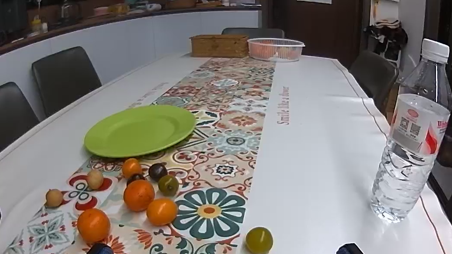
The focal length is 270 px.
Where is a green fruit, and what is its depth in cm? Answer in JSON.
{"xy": [258, 239], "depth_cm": 26.4}
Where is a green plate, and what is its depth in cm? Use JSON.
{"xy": [147, 129], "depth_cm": 52.0}
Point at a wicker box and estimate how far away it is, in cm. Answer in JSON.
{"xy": [205, 45], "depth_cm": 115.8}
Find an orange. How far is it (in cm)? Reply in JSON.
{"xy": [138, 196], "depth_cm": 31.1}
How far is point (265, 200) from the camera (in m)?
0.343
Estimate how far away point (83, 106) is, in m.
0.689
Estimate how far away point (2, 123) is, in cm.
74.6
